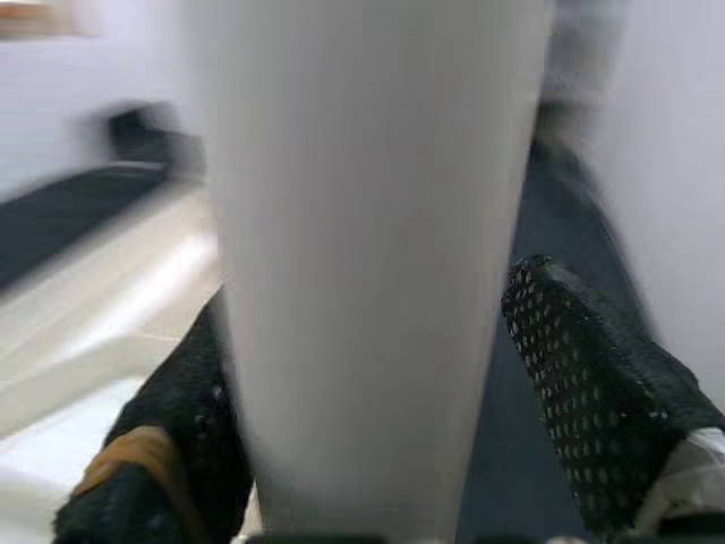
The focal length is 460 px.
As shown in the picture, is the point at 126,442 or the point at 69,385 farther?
the point at 69,385

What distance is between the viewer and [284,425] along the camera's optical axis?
0.06m

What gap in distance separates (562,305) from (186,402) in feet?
0.19

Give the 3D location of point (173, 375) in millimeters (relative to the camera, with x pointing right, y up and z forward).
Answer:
(-26, -15, 63)

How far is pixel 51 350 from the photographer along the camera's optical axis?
34.9 centimetres

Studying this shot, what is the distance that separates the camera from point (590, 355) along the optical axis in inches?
2.63

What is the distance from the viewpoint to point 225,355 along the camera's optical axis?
6.4 cm

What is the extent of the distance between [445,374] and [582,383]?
22mm

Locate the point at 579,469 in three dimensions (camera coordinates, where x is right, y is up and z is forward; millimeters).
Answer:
(32, -29, 67)

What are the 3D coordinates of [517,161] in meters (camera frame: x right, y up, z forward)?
(0.022, 0.015, 0.064)

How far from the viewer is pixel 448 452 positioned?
0.222 ft

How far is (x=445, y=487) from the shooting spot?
0.235 ft

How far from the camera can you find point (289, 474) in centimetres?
6.2

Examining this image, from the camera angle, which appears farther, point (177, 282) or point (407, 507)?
point (177, 282)

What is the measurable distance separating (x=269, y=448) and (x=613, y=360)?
0.05 meters

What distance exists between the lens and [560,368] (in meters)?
0.07

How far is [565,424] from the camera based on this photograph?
0.232 ft

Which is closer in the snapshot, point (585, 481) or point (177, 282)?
point (585, 481)

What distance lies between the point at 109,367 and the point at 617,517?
349mm

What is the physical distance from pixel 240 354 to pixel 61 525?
0.03m
